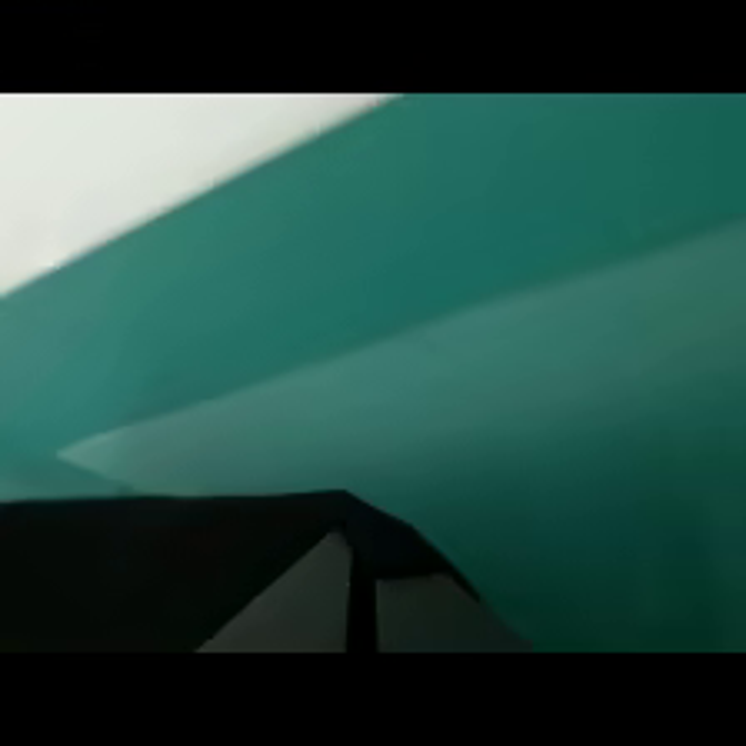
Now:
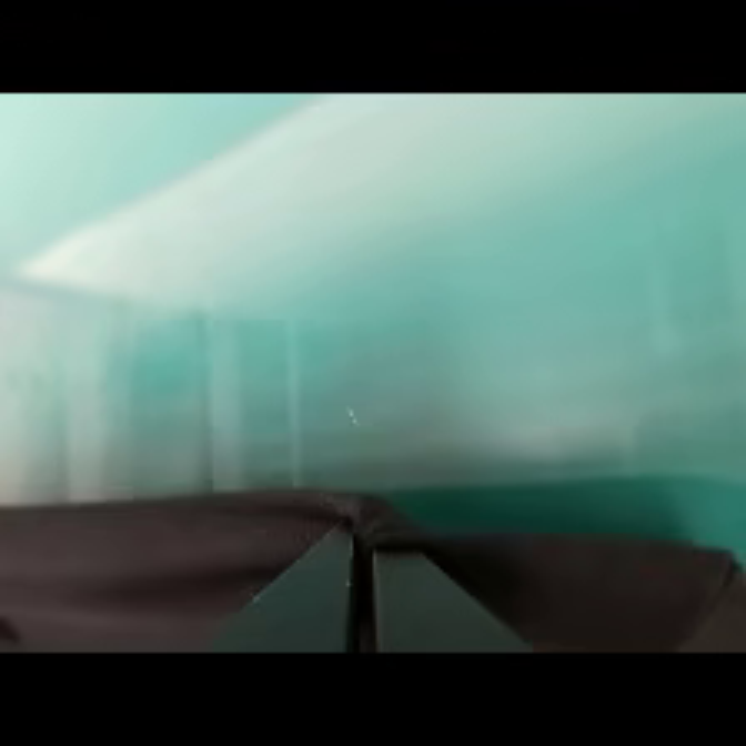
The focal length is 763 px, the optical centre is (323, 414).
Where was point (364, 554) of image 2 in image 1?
on the gripper
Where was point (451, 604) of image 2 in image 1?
on the gripper
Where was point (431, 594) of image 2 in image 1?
on the gripper
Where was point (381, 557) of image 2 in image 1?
on the gripper
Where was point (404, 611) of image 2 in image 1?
on the gripper
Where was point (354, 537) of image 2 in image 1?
on the gripper
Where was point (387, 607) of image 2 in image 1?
on the gripper
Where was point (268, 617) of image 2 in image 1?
on the gripper
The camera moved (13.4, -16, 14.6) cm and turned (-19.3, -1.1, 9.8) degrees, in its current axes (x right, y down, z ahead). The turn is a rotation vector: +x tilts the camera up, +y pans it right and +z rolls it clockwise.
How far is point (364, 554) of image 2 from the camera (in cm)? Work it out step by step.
In image 1: it moves with the camera, so can't triangulate
Depth ≈ 15.1 cm
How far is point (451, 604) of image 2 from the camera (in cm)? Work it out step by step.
In image 1: it moves with the camera, so can't triangulate
Depth ≈ 12.0 cm
